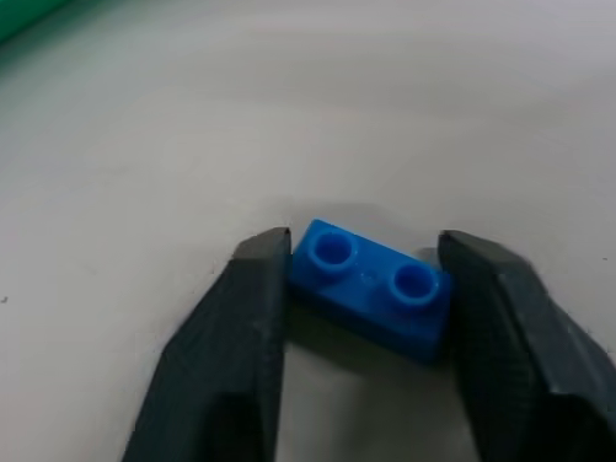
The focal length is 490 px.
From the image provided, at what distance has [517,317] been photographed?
0.233 feet

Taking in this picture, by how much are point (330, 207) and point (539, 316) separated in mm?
50

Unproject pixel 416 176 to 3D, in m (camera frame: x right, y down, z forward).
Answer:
(0.025, -0.013, 0.111)

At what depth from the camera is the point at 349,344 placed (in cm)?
9.1

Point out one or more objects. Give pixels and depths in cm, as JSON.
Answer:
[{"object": "small blue two-stud plastic brick", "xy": [371, 288], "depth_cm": 9.5}]

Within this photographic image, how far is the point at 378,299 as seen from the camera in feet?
0.308

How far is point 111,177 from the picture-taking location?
127 mm

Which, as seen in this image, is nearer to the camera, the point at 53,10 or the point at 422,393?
the point at 422,393

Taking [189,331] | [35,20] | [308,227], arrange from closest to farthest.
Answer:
[189,331] < [308,227] < [35,20]

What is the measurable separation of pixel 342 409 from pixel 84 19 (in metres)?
0.158

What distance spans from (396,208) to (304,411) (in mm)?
45

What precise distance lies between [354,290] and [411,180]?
3.1 cm

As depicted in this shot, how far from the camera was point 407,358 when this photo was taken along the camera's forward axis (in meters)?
0.088

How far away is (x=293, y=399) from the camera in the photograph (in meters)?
0.088

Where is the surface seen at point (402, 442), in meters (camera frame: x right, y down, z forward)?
(0.016, 0.037, 0.083)

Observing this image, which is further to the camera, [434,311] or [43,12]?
[43,12]

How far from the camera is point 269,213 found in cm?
10.8

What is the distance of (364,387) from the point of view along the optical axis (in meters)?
0.088
